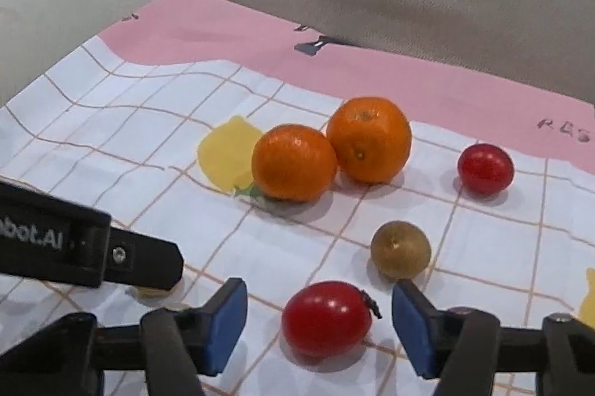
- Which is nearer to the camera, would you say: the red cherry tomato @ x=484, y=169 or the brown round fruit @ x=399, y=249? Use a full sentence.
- Of the red cherry tomato @ x=484, y=169 and the brown round fruit @ x=399, y=249, nearest the camera position is the brown round fruit.
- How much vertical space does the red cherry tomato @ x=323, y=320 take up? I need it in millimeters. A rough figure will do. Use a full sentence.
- As it sits, the red cherry tomato @ x=323, y=320 is 23 mm tall.
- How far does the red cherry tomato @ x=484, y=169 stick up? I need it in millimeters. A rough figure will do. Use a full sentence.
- In this pose, the height of the red cherry tomato @ x=484, y=169 is 22 mm.
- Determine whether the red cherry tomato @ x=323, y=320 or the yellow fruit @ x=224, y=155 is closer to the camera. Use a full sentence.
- Of the red cherry tomato @ x=323, y=320 and the yellow fruit @ x=224, y=155, the lower depth value goes to the red cherry tomato.
